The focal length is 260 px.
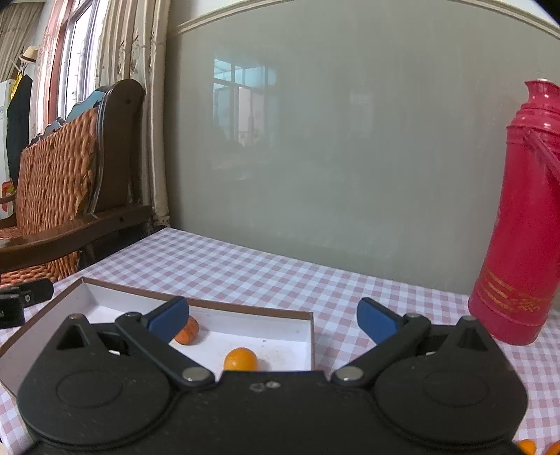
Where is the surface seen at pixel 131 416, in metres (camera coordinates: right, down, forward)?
(-0.028, 0.036, 0.037)

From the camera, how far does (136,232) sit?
60.4 cm

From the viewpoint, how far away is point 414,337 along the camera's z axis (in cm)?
7.1

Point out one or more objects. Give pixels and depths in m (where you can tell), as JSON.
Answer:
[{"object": "grey wall", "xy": [333, 158], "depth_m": 0.444}, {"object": "checked cloth", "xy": [280, 277], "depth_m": 0.434}, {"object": "tall red thermos", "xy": [522, 228]}]

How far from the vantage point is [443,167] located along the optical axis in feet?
1.160

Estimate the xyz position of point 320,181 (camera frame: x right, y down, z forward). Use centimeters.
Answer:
(8.6, -10.3, 46.9)

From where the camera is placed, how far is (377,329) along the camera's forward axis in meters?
0.104

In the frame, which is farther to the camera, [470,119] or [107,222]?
[107,222]

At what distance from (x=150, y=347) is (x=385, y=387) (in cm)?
6.4

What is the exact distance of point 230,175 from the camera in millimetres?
561

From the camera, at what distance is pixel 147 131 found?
57.3 centimetres

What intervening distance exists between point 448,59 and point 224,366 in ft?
1.773

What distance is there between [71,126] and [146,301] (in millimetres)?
682

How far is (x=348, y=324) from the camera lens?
1.050 feet

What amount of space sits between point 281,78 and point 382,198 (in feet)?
0.966

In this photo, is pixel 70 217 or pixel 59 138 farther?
pixel 59 138

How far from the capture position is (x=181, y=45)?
1.668 feet
